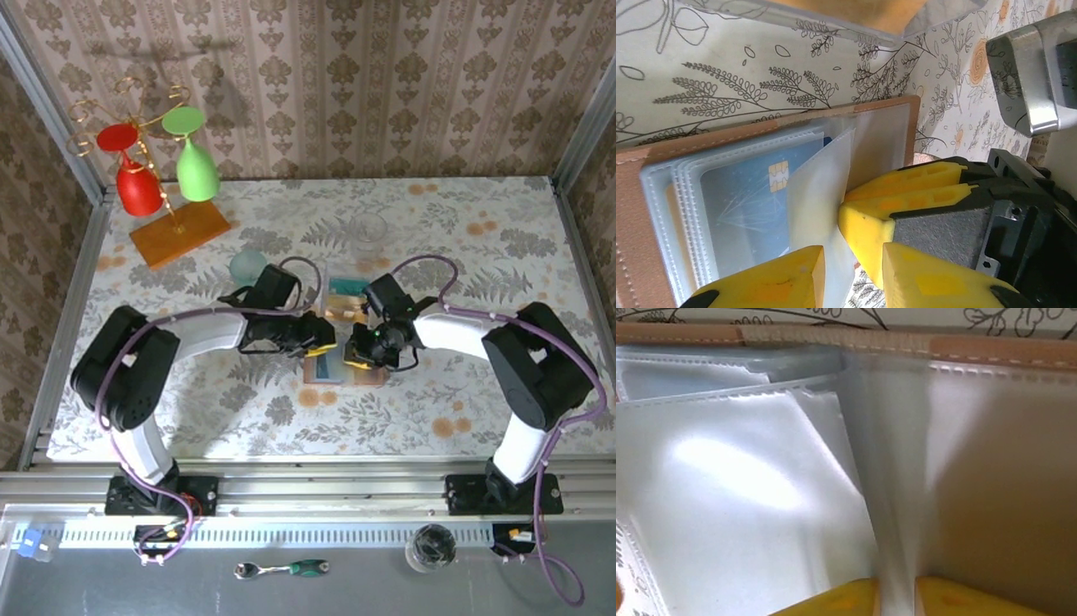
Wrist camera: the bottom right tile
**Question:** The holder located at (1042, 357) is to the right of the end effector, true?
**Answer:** yes

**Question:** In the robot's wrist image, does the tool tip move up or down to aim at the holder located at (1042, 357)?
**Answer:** up

